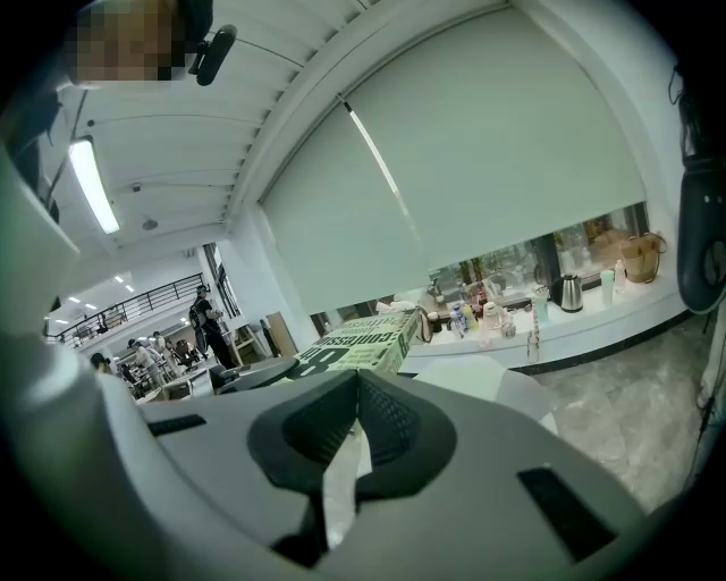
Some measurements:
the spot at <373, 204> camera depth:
1.14m
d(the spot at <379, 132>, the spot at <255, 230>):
1.73m
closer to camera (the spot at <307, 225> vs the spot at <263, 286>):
the spot at <307, 225>
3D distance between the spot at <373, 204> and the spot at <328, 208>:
0.43m
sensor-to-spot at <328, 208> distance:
1.35m
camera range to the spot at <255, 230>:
1.85m
